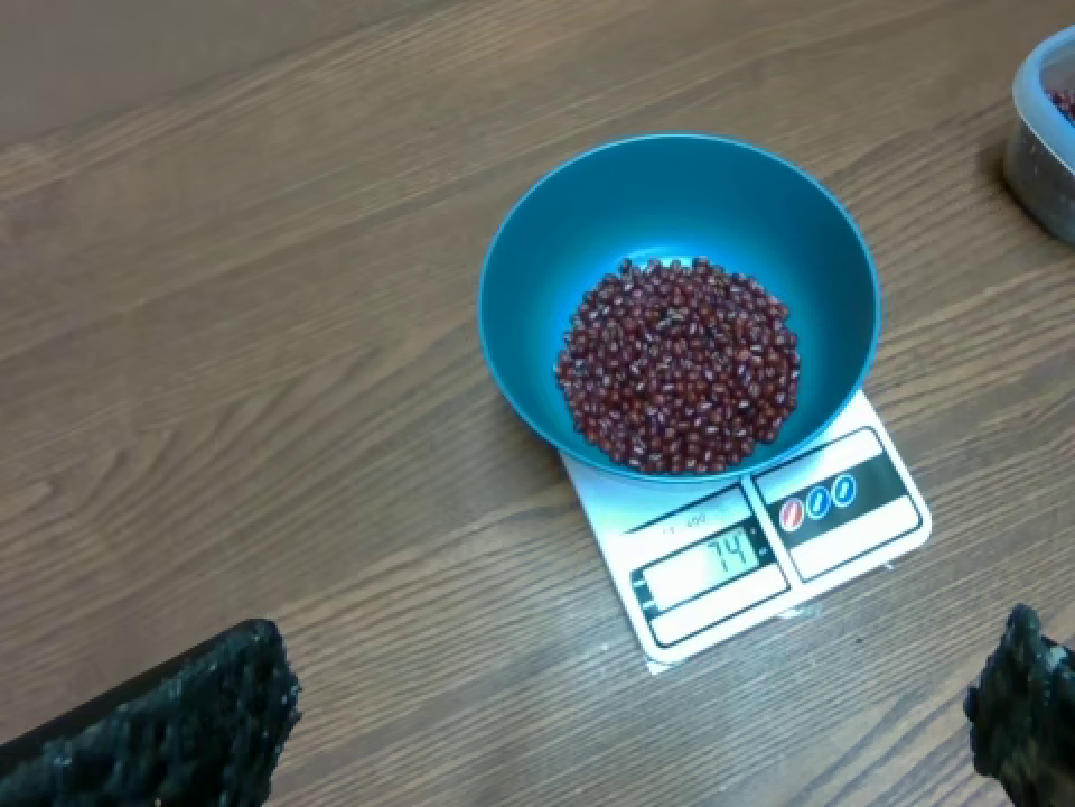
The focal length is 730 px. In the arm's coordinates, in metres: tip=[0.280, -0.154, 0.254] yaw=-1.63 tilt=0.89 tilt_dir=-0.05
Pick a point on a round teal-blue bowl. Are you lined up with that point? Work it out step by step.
Round teal-blue bowl: pixel (661, 198)
Where the gripper would land, going straight down: (646, 720)
Gap right in the picture ≈ 0.005 m
Gap up in the picture ≈ 0.236 m
Picture right, in the arm's axes = (cos(yaw), sin(yaw)) = (cos(-1.63), sin(-1.63)) = (-0.059, -0.998)
Picture up, in the arm's axes = (-sin(yaw), cos(yaw)) = (0.998, -0.059)
Move = gap right × picture right + gap up × picture up = 0.005 × (-0.059, -0.998) + 0.236 × (0.998, -0.059) = (0.235, -0.019) m
New position = tip + move = (0.280, -0.154) + (0.235, -0.019) = (0.515, -0.173) m
Length of the move = √(0.235² + (-0.019)²) = 0.236 m
Lined up (within 0.02 m)? 0.236 ≥ 0.02, so no
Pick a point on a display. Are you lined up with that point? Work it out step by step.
Display: pixel (717, 559)
Where the gripper would land, going straight down: (646, 720)
Gap right in the picture ≈ 0.033 m
Gap up in the picture ≈ 0.070 m
Picture right, in the arm's axes = (cos(yaw), sin(yaw)) = (cos(-1.63), sin(-1.63)) = (-0.059, -0.998)
Picture up, in the arm's axes = (-sin(yaw), cos(yaw)) = (0.998, -0.059)
Move = gap right × picture right + gap up × picture up = 0.033 × (-0.059, -0.998) + 0.070 × (0.998, -0.059) = (0.068, -0.037) m
New position = tip + move = (0.280, -0.154) + (0.068, -0.037) = (0.348, -0.191) m
Length of the move = √(0.068² + (-0.037)²) = 0.077 m
Lined up (within 0.02 m)? 0.077 ≥ 0.02, so no
